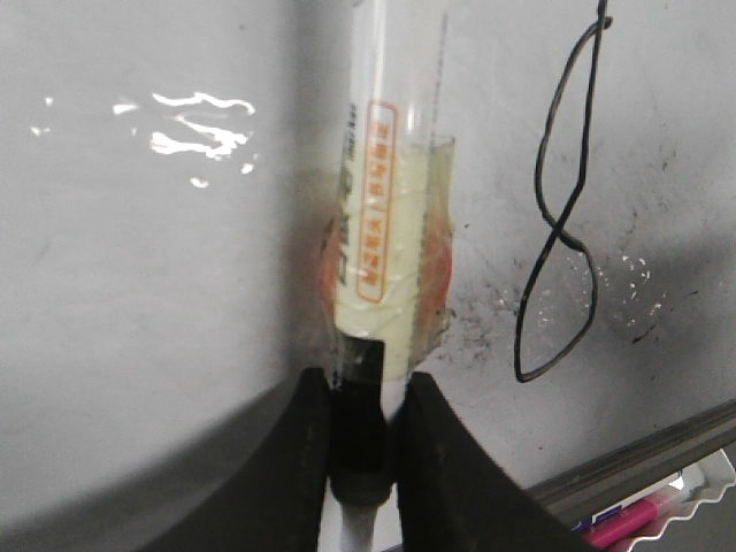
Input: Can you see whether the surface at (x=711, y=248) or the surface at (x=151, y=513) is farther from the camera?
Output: The surface at (x=711, y=248)
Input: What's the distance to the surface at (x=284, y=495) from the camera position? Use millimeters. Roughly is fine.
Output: 72 mm
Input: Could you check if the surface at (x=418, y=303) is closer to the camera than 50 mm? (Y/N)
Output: N
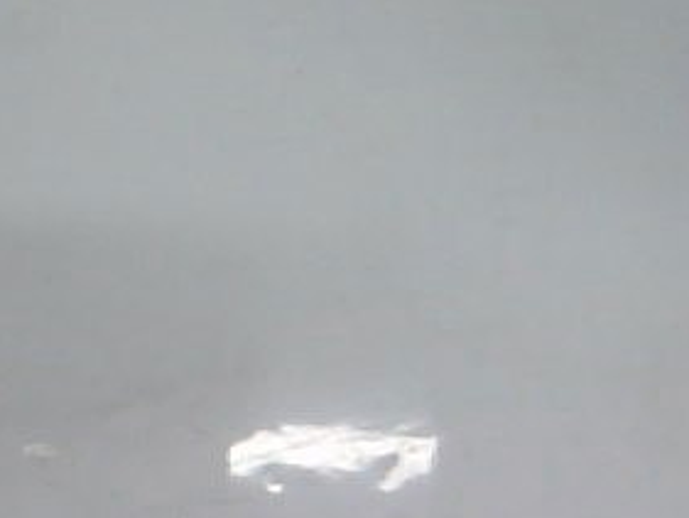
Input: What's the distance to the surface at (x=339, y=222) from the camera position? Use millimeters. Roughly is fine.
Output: 172 mm
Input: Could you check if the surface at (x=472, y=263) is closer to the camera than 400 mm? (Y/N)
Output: Y
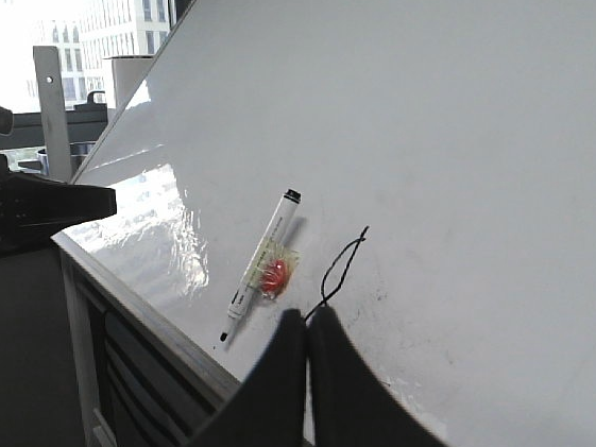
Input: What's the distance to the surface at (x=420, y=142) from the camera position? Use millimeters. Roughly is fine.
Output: 399 mm
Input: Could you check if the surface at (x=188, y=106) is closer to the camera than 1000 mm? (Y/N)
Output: Y
